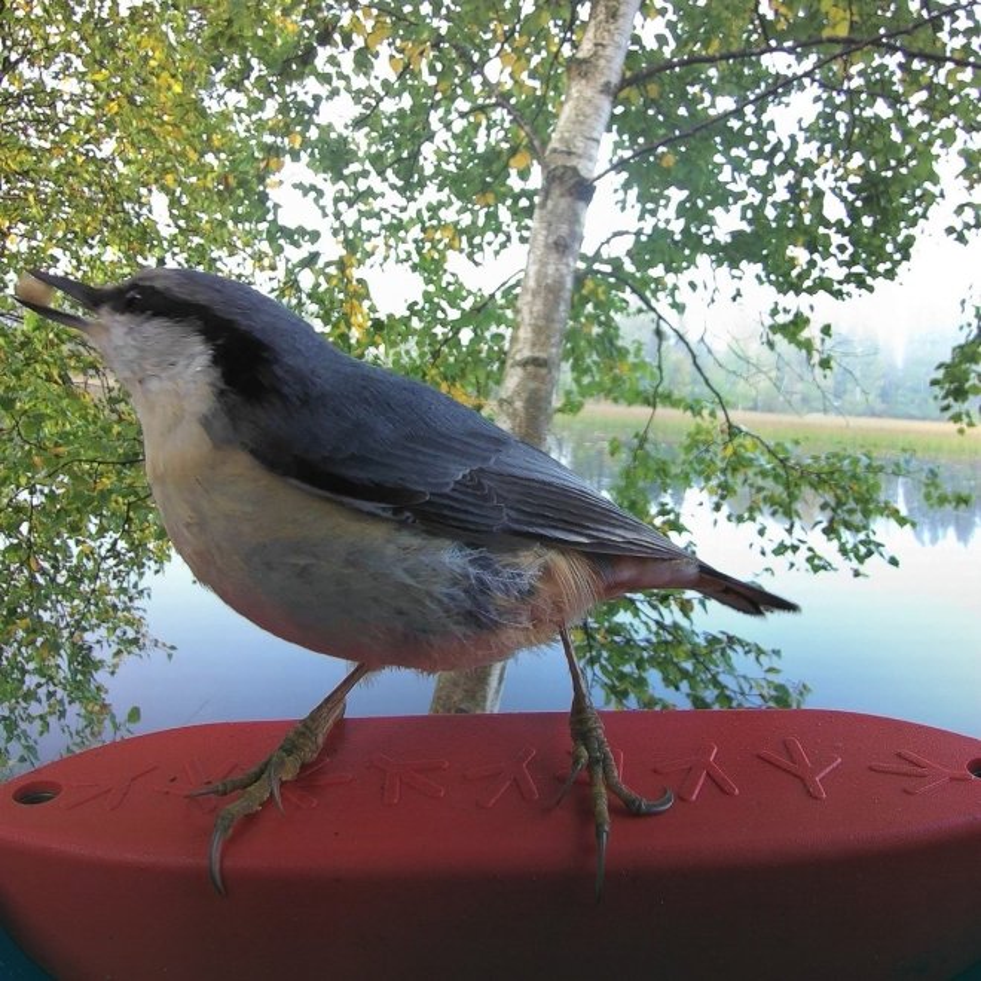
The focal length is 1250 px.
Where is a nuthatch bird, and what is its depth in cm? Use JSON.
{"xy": [361, 507], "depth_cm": 17.9}
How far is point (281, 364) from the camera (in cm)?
18.5
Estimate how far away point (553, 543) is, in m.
0.20
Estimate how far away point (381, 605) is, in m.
0.18
